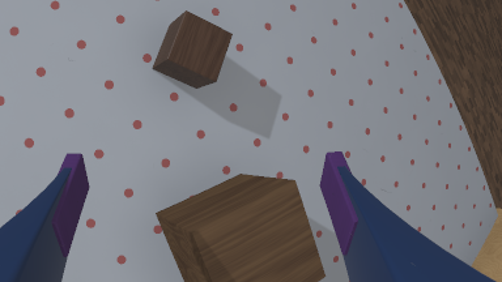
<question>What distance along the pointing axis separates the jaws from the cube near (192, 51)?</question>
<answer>Estimated 9.9 cm.</answer>
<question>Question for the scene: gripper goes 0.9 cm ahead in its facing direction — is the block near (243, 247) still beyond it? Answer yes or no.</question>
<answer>yes</answer>
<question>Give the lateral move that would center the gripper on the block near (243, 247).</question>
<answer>Maybe 1.9 cm to the right.</answer>
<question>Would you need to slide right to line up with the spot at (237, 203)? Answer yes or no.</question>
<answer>yes</answer>
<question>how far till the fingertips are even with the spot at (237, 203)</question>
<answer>I'd say 4.2 cm.</answer>
